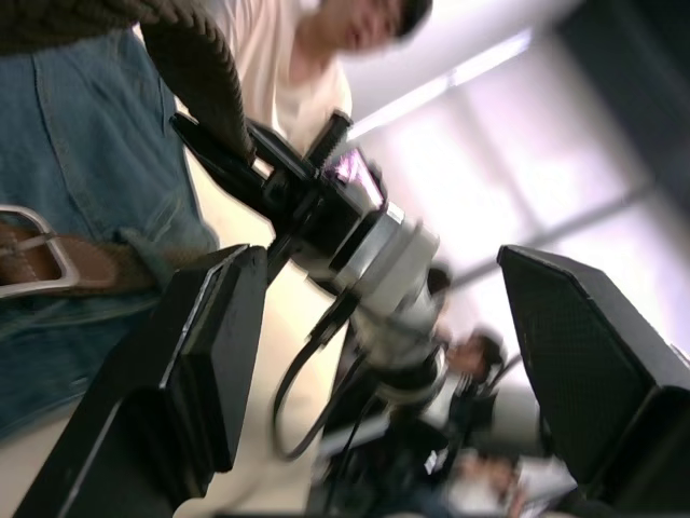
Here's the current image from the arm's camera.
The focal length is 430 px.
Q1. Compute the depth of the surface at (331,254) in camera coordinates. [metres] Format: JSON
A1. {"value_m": 0.219}

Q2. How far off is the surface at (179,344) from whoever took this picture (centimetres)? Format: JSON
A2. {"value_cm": 6.1}

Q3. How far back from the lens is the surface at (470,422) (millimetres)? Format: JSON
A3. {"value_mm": 364}

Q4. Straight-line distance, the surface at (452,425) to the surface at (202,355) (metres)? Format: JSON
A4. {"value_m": 0.356}

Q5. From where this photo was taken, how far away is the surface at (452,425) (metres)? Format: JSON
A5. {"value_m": 0.371}

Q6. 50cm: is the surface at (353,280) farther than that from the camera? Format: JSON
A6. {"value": false}

